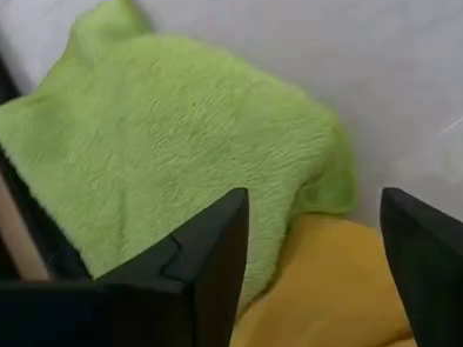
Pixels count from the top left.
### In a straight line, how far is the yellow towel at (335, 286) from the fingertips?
Approximately 67 mm.

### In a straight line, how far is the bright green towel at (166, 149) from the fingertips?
Approximately 92 mm.

